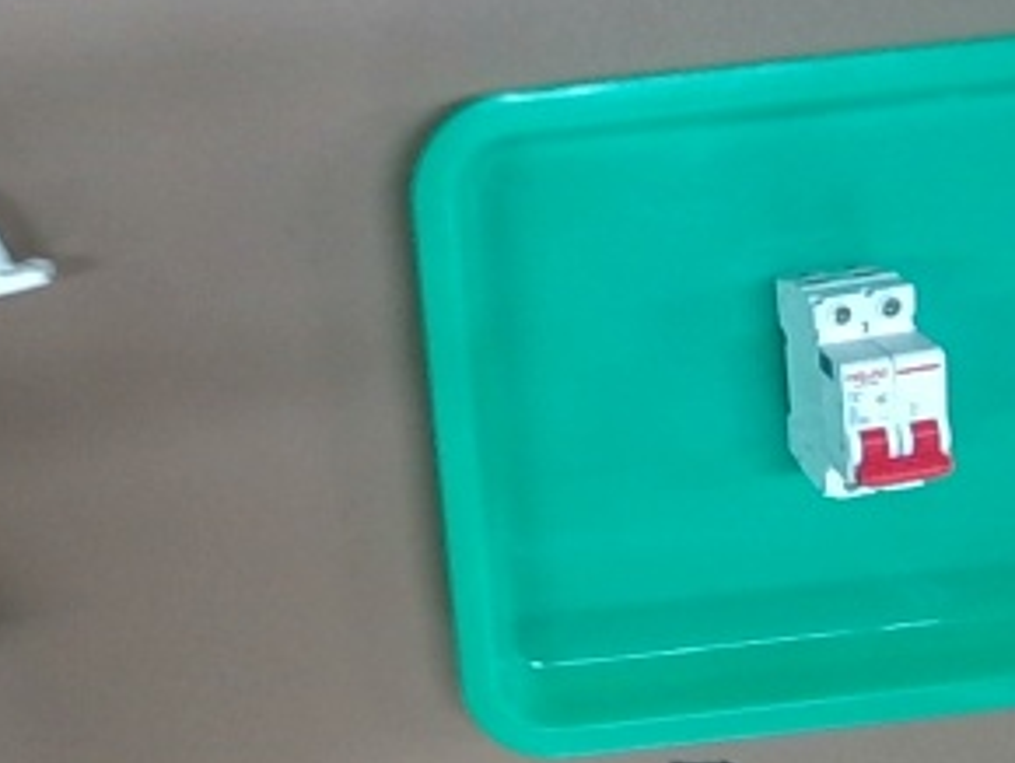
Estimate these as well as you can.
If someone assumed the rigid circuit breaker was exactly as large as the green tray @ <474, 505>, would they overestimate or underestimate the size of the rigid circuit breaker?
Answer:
overestimate
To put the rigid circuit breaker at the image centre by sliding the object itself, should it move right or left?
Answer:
left
